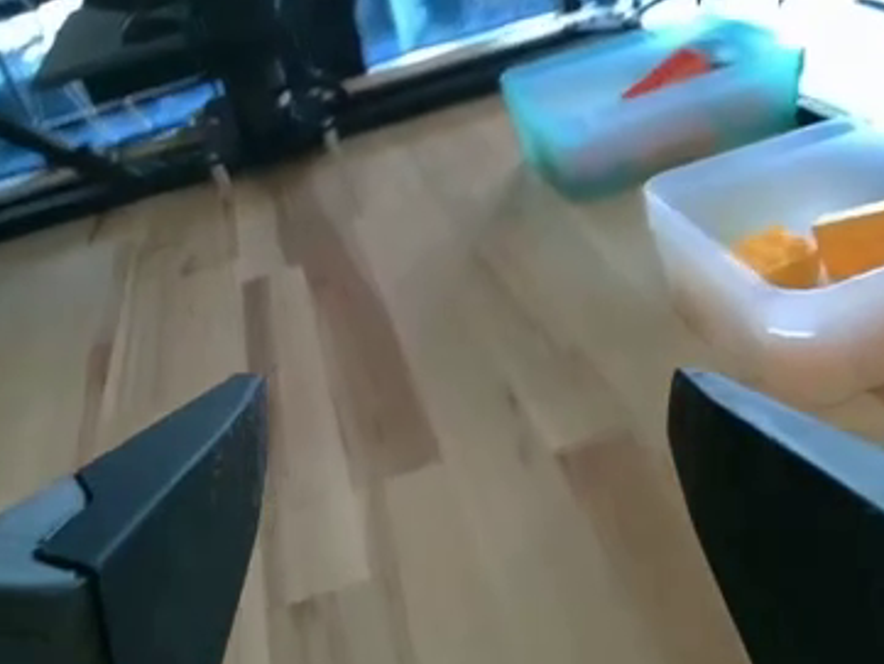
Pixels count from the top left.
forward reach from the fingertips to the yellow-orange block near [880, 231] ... 26 centimeters
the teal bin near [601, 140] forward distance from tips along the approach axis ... 42 centimeters
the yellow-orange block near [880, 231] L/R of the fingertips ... Right
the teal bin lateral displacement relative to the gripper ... 12 centimeters right
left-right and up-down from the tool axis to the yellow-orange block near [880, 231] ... 22 centimeters right, 6 centimeters down
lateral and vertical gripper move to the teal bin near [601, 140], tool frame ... 12 centimeters right, 5 centimeters down
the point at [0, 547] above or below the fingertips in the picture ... Below
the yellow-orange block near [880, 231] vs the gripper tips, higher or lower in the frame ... Higher
